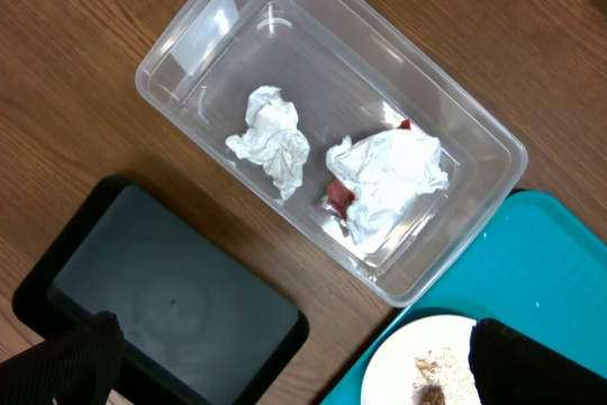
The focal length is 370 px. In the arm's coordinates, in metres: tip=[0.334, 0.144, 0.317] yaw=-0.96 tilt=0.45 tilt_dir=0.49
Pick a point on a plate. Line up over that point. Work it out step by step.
Plate: at (443, 331)
Going straight down, the gripper lands at: (281, 229)
Offset right in the picture: about 0.187 m
Offset up in the picture: about -0.114 m
Picture right, in the arm's axes = (cos(yaw), sin(yaw)) = (cos(-0.96), sin(-0.96)) = (0.574, -0.819)
Picture up, in the arm's axes = (-sin(yaw), cos(yaw)) = (0.819, 0.574)
Move = offset right * picture right + offset up * picture up = 0.187 * (0.574, -0.819) + (-0.114) * (0.819, 0.574) = (0.014, -0.219) m
Target = tip + move = (0.334, 0.144) + (0.014, -0.219) = (0.348, -0.075) m
Distance to move = sqrt(0.014^2 + (-0.219)^2) = 0.219 m
Lined up to begin with (within 0.02 m)? 0.219 >= 0.02, so no
